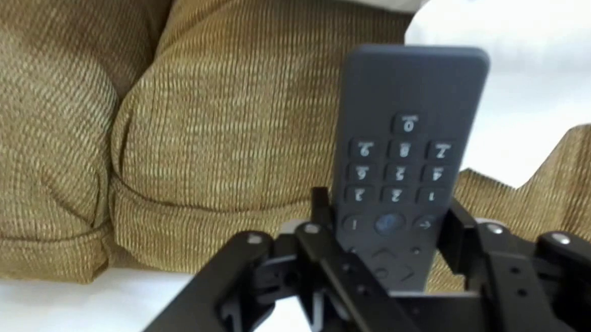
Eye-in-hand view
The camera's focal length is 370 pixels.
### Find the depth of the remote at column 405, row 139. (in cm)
12.6 cm

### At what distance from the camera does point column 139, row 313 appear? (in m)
0.403 m

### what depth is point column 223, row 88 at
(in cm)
27.8 cm

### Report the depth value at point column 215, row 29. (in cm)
29.5 cm

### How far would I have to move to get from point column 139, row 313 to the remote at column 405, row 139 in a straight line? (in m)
0.383 m

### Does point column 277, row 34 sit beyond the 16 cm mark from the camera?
yes

